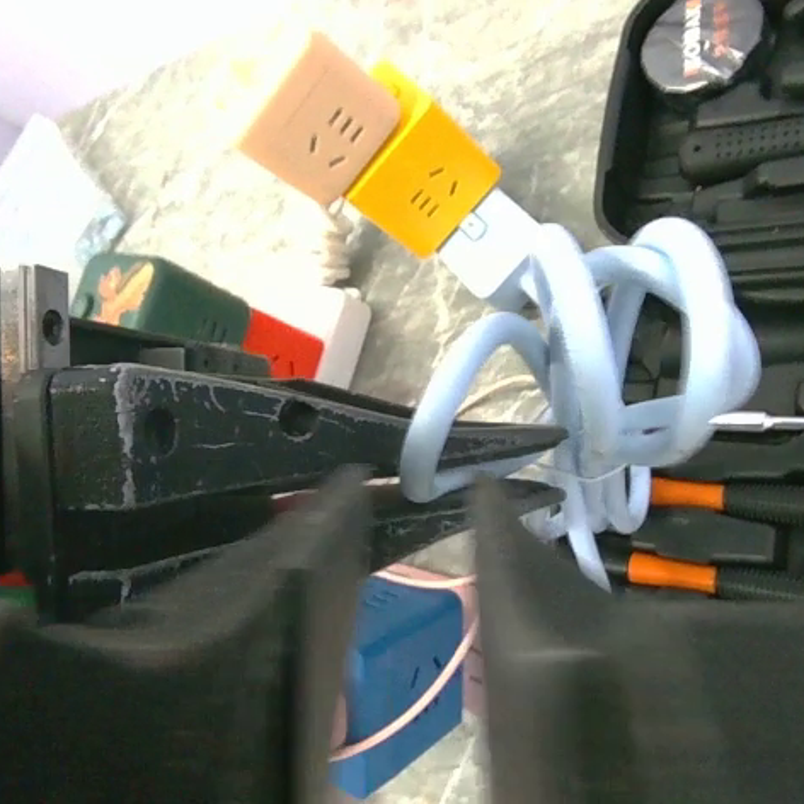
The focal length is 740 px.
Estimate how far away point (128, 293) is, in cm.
31.1
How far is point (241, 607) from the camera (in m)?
0.078
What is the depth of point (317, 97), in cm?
29.9
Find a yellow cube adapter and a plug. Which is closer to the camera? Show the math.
Yellow cube adapter: pixel (430, 174), depth ≈ 34.0 cm
Plug: pixel (324, 123), depth ≈ 30.6 cm
Comparison: 30.6 < 34.0
Closer to the camera: plug
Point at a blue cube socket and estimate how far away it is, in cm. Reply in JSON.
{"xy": [409, 617], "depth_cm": 27.8}
